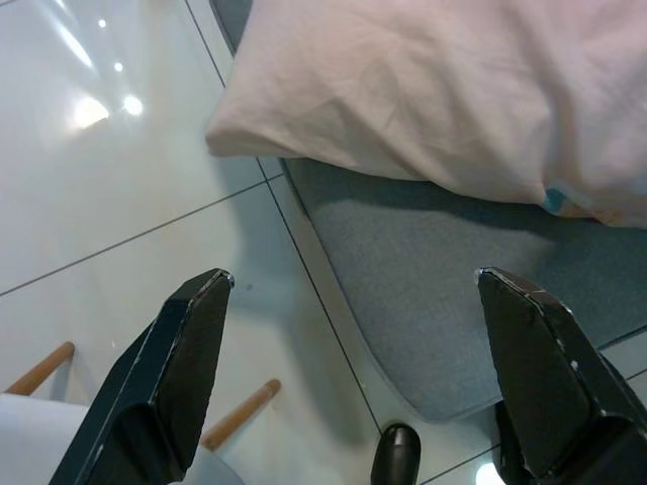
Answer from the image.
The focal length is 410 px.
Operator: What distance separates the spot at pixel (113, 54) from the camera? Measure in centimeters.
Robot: 83.4 cm.
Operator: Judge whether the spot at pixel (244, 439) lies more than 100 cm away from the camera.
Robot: No.
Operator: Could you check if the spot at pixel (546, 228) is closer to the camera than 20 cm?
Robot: No.
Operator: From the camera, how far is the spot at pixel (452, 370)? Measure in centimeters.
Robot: 30.1 cm.
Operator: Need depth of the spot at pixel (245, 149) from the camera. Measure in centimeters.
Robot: 32.6 cm.
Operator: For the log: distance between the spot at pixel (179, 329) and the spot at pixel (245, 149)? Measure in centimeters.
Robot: 26.5 cm.
